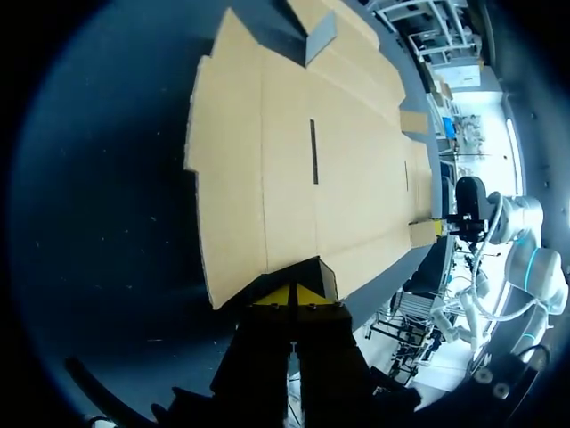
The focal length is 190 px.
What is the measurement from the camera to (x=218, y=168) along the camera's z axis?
74 mm

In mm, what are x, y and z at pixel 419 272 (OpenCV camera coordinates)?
(840, 343, 1003)

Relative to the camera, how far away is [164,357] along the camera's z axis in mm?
60

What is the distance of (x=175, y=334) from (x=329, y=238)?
11.4 centimetres

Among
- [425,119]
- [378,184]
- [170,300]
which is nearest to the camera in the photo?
[170,300]

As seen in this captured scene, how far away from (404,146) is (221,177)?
27.2cm

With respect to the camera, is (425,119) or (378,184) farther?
(425,119)

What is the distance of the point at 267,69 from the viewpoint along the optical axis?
0.09 meters

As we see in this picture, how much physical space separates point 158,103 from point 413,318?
2172 millimetres

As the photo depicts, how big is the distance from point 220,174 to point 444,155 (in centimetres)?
447.7

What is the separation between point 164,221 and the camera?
6.5 cm

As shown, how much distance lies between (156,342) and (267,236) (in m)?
0.09

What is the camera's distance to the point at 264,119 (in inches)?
3.58

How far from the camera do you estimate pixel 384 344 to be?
2.47 metres

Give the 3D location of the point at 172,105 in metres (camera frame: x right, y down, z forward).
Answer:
(-0.055, -0.052, 0.060)

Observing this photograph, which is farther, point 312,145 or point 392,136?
point 392,136

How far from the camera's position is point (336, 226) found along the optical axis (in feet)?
0.44

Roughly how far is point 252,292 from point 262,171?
0.06 meters

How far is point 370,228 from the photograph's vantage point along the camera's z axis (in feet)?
0.55

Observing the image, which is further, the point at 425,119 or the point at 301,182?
the point at 425,119

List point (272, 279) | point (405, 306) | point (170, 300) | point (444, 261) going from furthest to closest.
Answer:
1. point (405, 306)
2. point (444, 261)
3. point (272, 279)
4. point (170, 300)

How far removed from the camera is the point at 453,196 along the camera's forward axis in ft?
3.73

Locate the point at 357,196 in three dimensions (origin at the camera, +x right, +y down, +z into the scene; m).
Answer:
(0.054, -0.020, 0.151)
